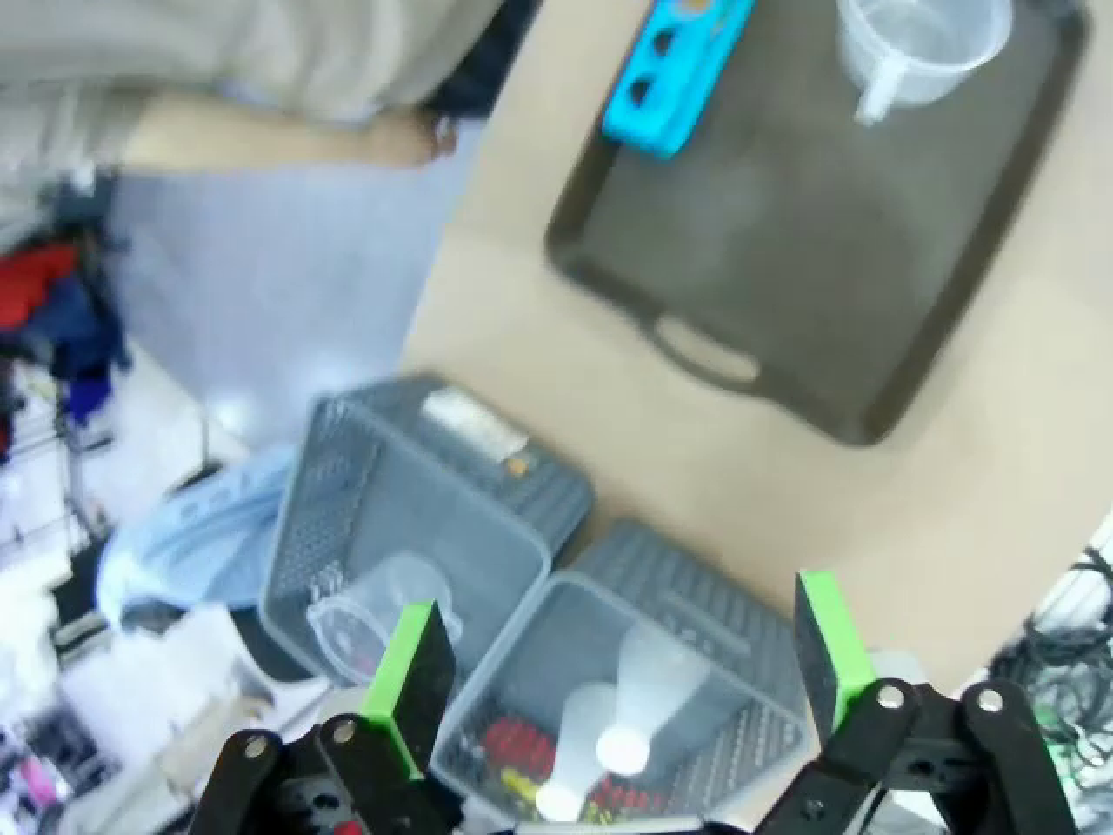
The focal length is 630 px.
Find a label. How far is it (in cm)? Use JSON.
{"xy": [449, 407], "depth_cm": 52.2}
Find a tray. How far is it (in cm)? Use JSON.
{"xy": [802, 260], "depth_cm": 41.4}
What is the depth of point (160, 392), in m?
2.246
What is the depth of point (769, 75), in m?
0.380
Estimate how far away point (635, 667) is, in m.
0.510
